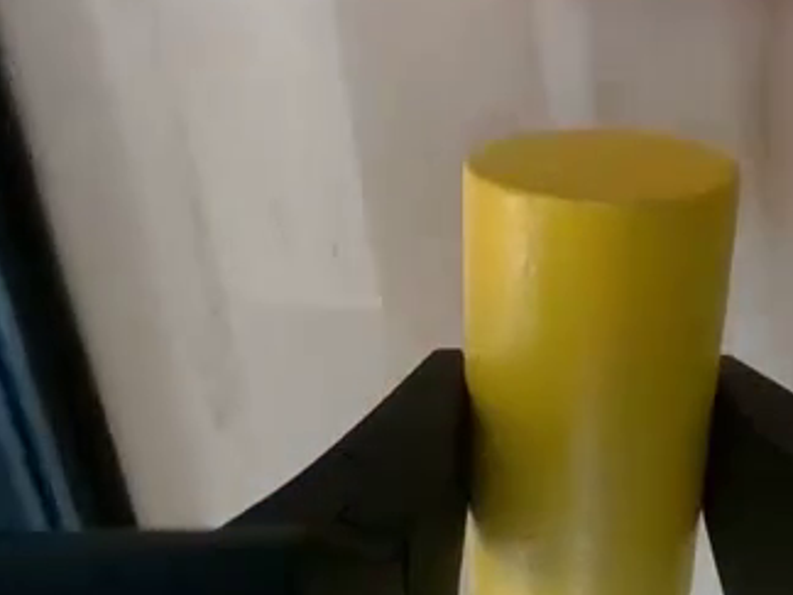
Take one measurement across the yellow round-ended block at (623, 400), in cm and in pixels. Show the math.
True size ≈ 2.6 cm
Opposite edges: (473, 400), (711, 400)
Apparent size = 711 - 473 = 238 px
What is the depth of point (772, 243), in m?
0.17
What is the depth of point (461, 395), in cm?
9.0
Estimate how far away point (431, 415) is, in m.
0.08
